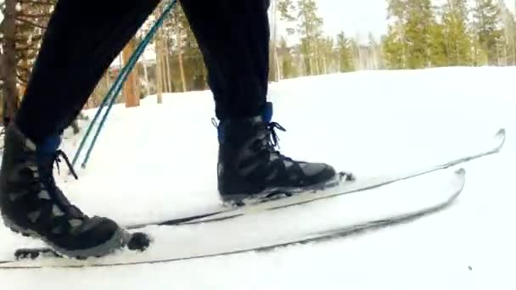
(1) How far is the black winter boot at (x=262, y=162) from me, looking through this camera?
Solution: 2.05 metres
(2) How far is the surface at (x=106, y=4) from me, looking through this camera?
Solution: 1.68 metres
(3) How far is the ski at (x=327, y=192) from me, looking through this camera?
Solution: 2.10 metres
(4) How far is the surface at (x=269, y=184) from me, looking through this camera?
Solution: 2.05 metres
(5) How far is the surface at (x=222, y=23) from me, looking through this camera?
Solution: 1.97 metres
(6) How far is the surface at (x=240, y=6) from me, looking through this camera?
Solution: 2.01 metres
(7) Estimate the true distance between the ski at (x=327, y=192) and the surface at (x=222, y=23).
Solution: 0.53 metres
